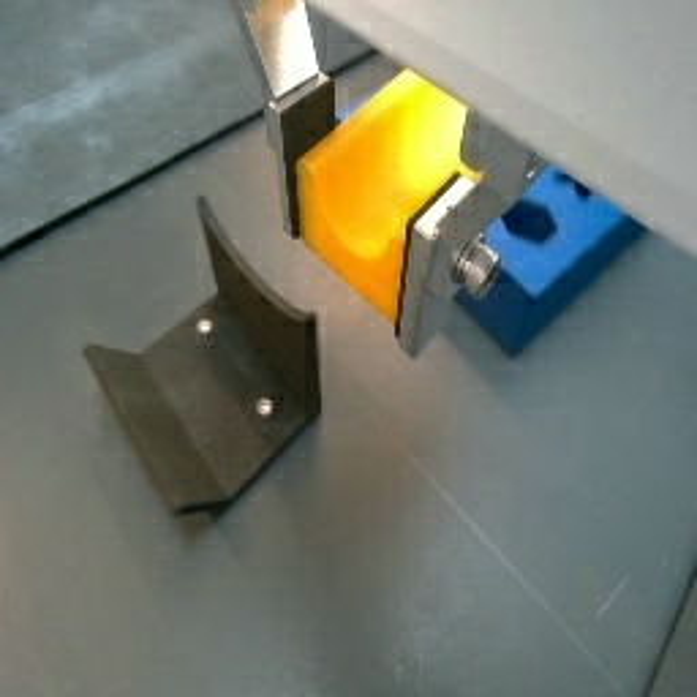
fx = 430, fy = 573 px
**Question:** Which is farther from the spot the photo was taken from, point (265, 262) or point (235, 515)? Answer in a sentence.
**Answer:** Point (265, 262) is further away.

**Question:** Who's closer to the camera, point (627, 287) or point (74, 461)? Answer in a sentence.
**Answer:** The nearer one is point (74, 461).

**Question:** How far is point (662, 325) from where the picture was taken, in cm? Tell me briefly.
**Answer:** Around 33.2 cm.

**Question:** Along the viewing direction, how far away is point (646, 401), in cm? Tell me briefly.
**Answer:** About 29.8 cm from the camera.

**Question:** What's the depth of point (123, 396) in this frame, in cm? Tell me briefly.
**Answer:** 26.3 cm or so.

